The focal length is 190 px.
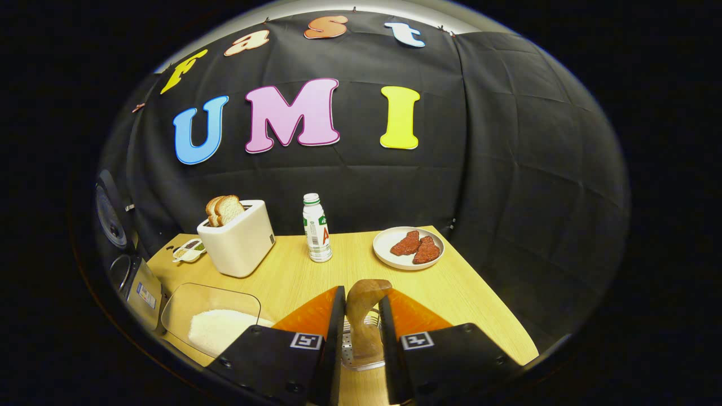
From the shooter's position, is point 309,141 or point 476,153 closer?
point 309,141

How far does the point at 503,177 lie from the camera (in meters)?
0.602

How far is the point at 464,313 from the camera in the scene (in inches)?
9.86

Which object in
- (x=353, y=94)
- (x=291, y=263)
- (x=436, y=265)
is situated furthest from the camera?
(x=353, y=94)

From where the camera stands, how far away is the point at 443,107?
629mm

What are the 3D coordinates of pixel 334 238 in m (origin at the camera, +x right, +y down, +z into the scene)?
(-0.091, 0.118, 0.587)

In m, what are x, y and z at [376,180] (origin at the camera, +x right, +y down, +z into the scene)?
(0.057, -0.114, 0.680)

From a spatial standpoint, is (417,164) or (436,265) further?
(417,164)

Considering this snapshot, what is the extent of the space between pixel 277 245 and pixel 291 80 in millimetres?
684

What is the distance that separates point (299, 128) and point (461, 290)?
0.722 metres

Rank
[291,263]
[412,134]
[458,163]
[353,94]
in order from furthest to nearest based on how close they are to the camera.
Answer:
[458,163] → [412,134] → [353,94] → [291,263]

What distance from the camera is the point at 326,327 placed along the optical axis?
77 millimetres

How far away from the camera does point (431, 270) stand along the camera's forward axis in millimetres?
396

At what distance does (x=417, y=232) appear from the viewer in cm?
53.4

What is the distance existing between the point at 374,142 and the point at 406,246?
430 mm

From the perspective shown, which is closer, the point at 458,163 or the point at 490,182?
the point at 490,182

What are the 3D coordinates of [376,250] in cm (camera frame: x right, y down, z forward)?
(4.1, 13.3, 47.7)

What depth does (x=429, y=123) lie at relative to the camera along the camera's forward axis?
25.30 inches

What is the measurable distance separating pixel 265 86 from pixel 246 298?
2.552ft

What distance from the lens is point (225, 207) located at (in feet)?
1.164

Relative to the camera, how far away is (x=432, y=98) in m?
0.606

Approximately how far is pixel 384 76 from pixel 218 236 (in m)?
0.822

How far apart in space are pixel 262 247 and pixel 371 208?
437mm
